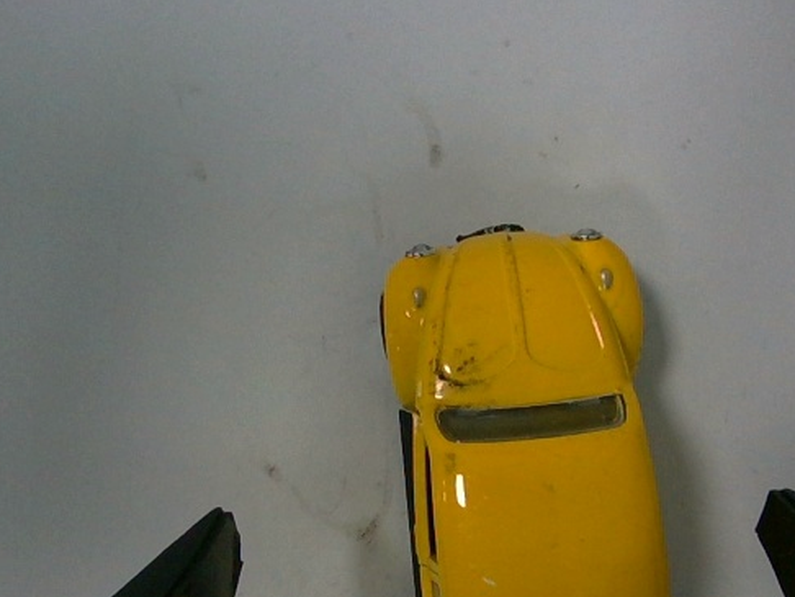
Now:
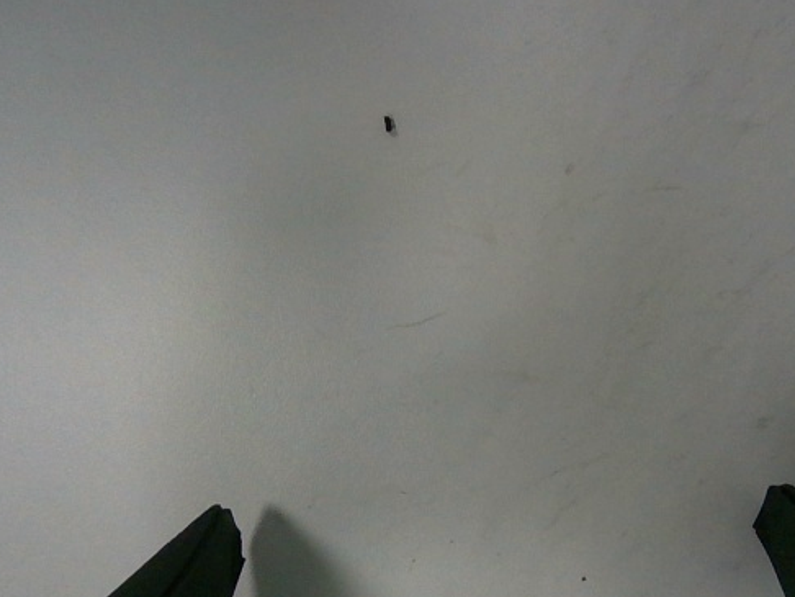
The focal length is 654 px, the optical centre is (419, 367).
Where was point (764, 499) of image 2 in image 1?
on the gripper
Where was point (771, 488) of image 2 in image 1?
on the gripper
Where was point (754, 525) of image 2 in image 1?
on the gripper
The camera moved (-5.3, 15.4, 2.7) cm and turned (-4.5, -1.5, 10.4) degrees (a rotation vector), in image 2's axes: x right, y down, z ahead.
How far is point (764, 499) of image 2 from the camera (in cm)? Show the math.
Same point in image 1: it moves with the camera, so can't triangulate
Depth ≈ 9.9 cm
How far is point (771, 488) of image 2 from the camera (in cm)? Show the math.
Same point in image 1: it moves with the camera, so can't triangulate
Depth ≈ 9.7 cm
